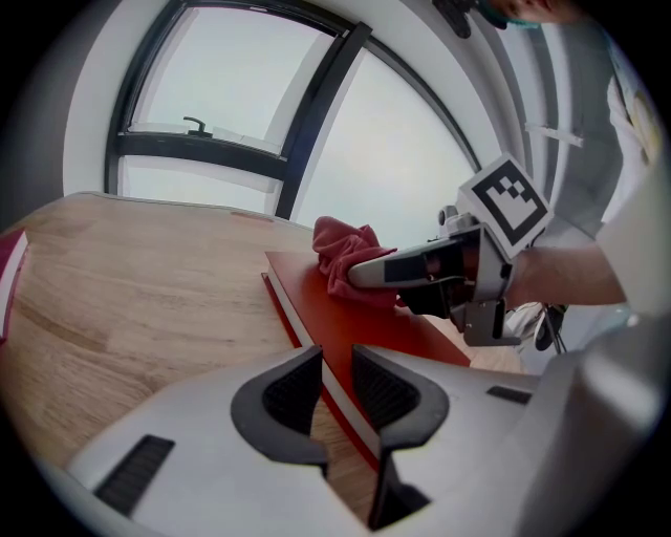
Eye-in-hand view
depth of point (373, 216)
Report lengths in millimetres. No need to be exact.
1021 millimetres

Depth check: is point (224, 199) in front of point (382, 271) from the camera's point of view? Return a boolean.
false

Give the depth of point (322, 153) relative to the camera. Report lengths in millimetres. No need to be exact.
710 millimetres

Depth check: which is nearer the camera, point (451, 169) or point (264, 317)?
point (264, 317)

